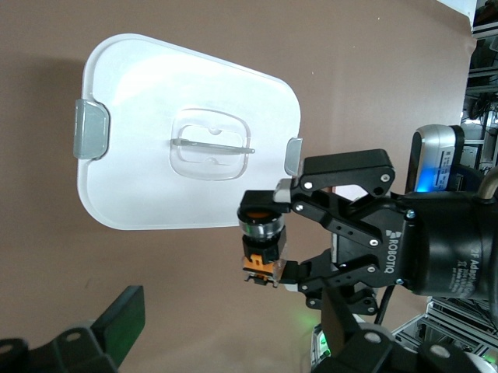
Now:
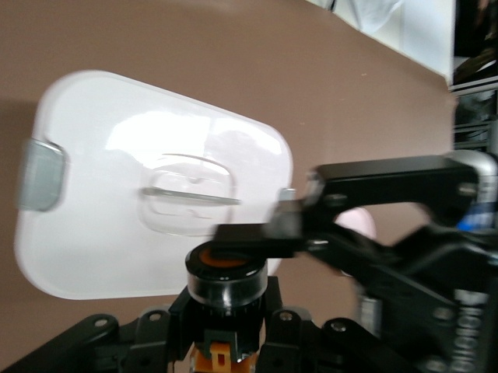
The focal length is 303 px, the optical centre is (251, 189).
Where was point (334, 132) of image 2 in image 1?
[344, 81]
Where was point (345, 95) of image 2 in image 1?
[357, 42]
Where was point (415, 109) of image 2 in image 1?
[430, 54]
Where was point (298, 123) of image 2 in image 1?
[309, 72]
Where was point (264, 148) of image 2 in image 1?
[275, 101]
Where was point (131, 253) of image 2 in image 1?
[165, 194]
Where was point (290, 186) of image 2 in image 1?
[299, 135]
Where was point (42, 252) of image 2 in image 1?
[98, 192]
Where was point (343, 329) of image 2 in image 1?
on the gripper
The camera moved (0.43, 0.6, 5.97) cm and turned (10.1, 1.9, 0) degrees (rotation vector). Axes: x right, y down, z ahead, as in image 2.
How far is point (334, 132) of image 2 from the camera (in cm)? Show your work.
In image 1: (344, 81)
Lens distortion: small
Corrected for the turn = (344, 81) rotated by (-10.1, -1.9, 0) degrees = (329, 139)
Parallax in y = 139 - 132 = 7 px, too small to triangulate
Depth by eye ≈ 76.1 cm
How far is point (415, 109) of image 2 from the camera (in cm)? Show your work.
In image 1: (430, 54)
Lens distortion: small
Corrected for the turn = (430, 54) rotated by (-10.1, -1.9, 0) degrees = (407, 116)
Parallax in x = 407 - 415 = -8 px, too small to triangulate
Depth by eye ≈ 100.5 cm
